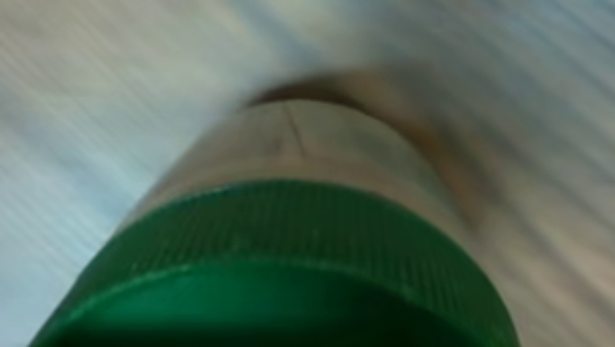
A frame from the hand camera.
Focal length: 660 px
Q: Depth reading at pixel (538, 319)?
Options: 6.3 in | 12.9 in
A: 6.3 in
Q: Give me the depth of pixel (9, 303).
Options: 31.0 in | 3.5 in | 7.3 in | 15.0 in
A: 7.3 in
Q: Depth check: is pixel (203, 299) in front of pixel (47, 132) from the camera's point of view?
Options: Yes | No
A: Yes
